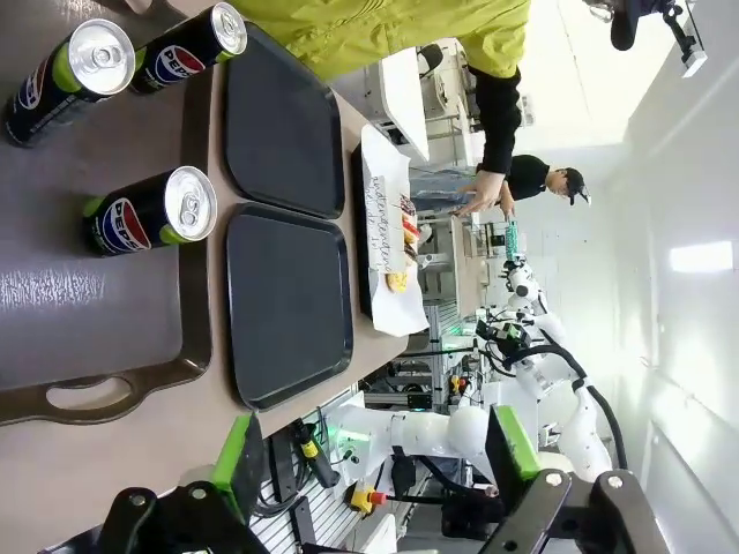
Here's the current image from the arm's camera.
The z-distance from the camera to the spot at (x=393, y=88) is 1290 millimetres.
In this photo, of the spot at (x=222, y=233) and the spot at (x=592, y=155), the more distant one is the spot at (x=592, y=155).
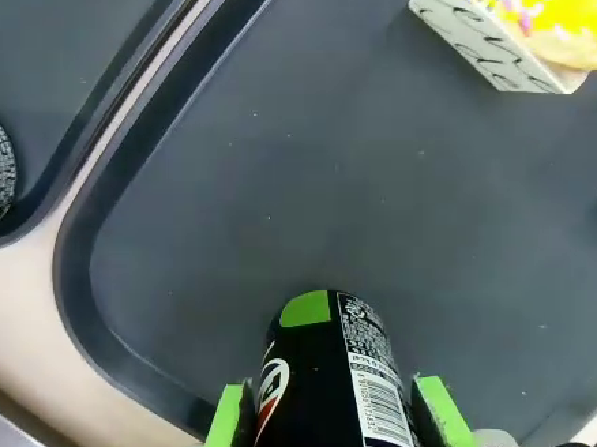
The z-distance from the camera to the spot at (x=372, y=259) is 203 millimetres.
